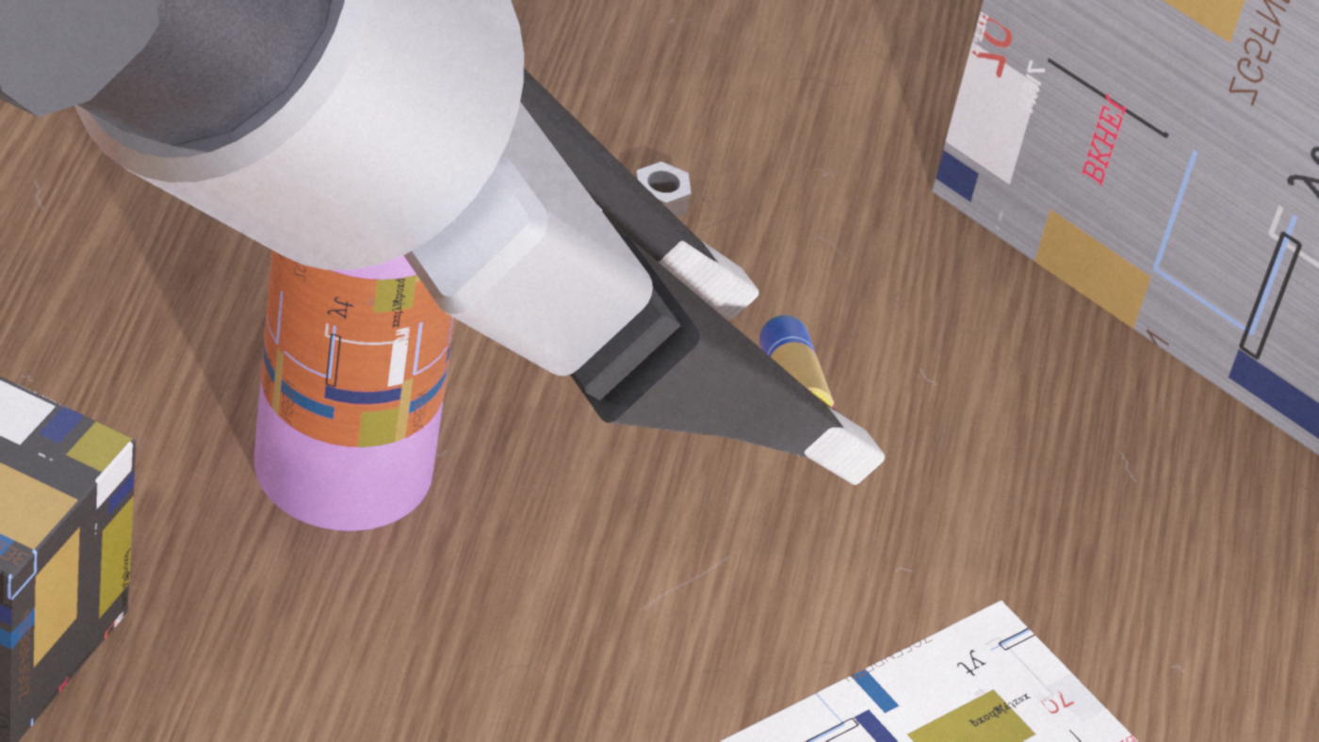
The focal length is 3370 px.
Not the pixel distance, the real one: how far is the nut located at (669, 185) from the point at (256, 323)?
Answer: 6.7 inches
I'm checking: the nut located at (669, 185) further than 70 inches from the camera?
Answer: no
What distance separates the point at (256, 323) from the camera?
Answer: 46.2 inches
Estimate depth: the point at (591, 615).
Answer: 43.3 inches
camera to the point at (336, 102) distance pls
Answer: 20.3 inches
